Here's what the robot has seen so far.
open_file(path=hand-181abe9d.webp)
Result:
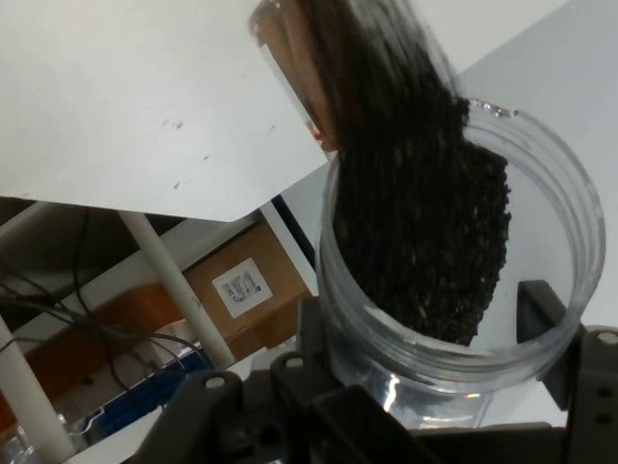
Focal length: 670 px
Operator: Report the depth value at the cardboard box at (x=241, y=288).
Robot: 4.8 feet
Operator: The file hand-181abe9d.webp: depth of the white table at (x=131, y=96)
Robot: 1.4 feet
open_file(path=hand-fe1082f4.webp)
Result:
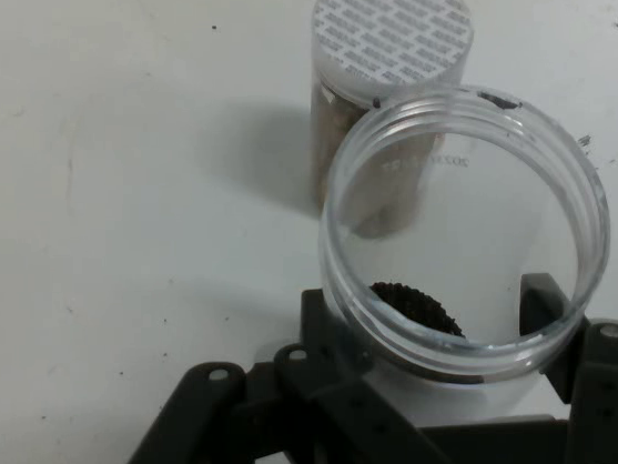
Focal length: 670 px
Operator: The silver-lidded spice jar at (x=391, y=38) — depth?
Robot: 0.9 feet
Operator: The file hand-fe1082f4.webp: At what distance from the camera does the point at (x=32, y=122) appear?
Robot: 1.3 feet
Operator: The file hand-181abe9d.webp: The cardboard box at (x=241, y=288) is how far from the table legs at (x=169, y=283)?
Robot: 0.8 feet
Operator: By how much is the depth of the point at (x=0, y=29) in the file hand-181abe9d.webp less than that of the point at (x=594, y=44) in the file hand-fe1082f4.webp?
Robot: 0.4 feet
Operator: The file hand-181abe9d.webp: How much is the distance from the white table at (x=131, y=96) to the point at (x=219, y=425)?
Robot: 1.1 feet
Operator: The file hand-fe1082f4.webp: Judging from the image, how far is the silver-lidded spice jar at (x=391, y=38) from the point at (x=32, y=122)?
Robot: 0.7 feet
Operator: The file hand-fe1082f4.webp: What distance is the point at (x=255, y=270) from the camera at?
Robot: 1.1 feet
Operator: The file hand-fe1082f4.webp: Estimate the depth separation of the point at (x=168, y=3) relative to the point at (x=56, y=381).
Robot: 0.4 feet
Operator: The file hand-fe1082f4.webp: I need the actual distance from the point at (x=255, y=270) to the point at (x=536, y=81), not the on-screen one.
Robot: 0.7 feet
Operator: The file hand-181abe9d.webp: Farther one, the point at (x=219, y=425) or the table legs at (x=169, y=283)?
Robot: the table legs at (x=169, y=283)
